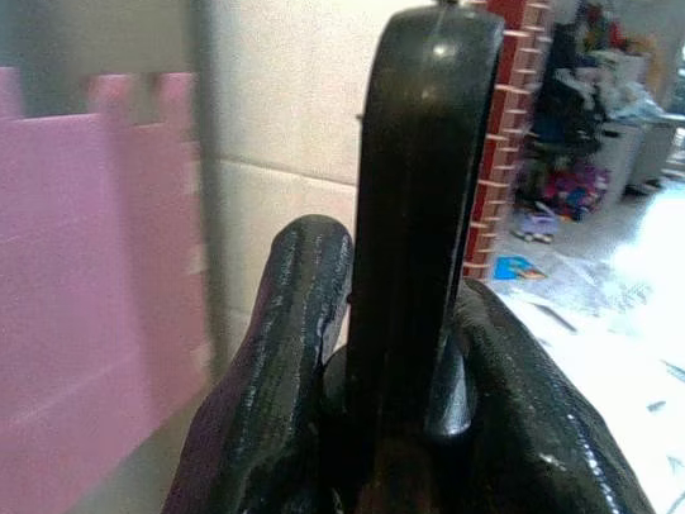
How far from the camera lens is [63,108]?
44.3cm

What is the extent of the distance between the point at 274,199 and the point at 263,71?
0.17 metres

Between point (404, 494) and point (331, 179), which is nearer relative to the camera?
point (404, 494)

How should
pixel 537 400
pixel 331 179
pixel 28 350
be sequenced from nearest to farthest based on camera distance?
pixel 537 400, pixel 28 350, pixel 331 179

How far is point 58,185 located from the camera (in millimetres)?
447

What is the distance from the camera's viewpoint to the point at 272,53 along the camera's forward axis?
647 mm

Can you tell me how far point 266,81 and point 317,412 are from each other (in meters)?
0.66

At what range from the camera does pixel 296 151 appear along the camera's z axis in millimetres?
686

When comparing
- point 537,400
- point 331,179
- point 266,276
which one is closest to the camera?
point 537,400

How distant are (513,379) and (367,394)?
0.060ft

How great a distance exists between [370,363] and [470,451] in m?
0.02

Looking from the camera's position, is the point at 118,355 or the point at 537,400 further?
the point at 118,355

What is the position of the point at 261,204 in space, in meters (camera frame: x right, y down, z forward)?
(-0.117, -0.075, 0.742)

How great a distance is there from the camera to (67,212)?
0.46 m

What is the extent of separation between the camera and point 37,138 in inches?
16.65

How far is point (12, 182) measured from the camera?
408mm

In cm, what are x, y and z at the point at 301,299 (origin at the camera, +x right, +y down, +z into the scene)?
(-0.6, 0.6, 7.4)

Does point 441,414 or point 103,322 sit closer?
point 441,414

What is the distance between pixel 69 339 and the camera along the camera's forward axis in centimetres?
48.2

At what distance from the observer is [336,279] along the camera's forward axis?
8.2 centimetres

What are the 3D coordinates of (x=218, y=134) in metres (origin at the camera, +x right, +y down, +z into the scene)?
(-0.175, -0.171, 0.730)

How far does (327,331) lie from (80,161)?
0.47 m

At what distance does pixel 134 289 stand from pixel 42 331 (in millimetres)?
114
